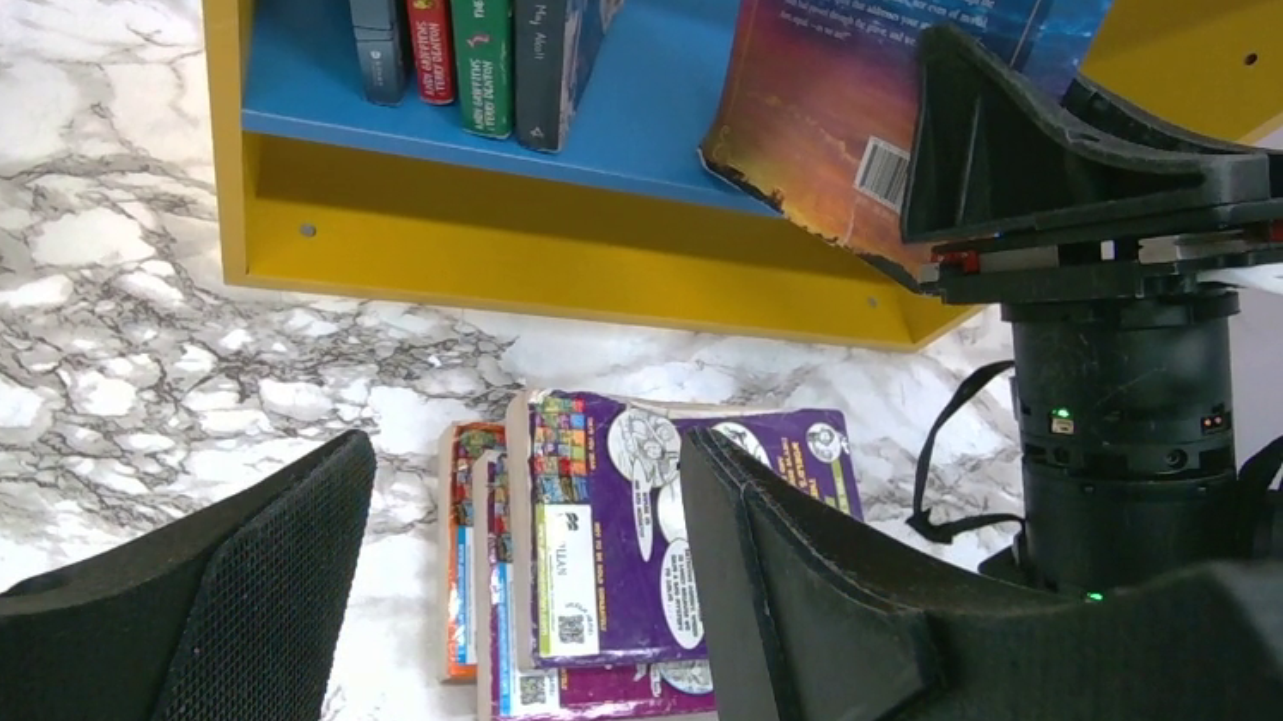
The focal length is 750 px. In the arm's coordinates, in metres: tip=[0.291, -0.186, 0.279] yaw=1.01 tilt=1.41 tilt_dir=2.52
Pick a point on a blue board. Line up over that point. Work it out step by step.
Blue board: at (648, 107)
Where the gripper would land: (366, 644)
Offset right in the picture ≈ 0.102 m
Offset up in the picture ≈ 0.257 m
Picture right, in the arm's axes = (cos(yaw), sin(yaw)) = (cos(1.01), sin(1.01)) = (0.532, 0.847)
Picture up, in the arm's axes = (-sin(yaw), cos(yaw)) = (-0.847, 0.532)
Move = offset right × picture right + offset up × picture up = 0.102 × (0.532, 0.847) + 0.257 × (-0.847, 0.532) = (-0.163, 0.223) m
Target = tip + move = (0.291, -0.186) + (-0.163, 0.223) = (0.128, 0.037) m
Distance to move = √((-0.163)² + 0.223²) = 0.276 m
Lined up before moving (within 0.02 m)? 0.276 ≥ 0.02, so no
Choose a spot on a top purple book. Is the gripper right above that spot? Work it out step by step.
Top purple book: at (612, 610)
Where the gripper would land: (366, 644)
Offset right in the picture ≈ 0.102 m
Offset up in the picture ≈ 0.009 m
Picture right, in the arm's axes = (cos(yaw), sin(yaw)) = (cos(1.01), sin(1.01)) = (0.532, 0.847)
Picture up, in the arm's axes = (-sin(yaw), cos(yaw)) = (-0.847, 0.532)
Move = offset right × picture right + offset up × picture up = 0.102 × (0.532, 0.847) + 0.009 × (-0.847, 0.532) = (0.047, 0.091) m
Target = tip + move = (0.291, -0.186) + (0.047, 0.091) = (0.338, -0.095) m
Distance to move = √(0.047² + 0.091²) = 0.102 m
Lined up (within 0.02 m)? 0.102 ≥ 0.02, so no
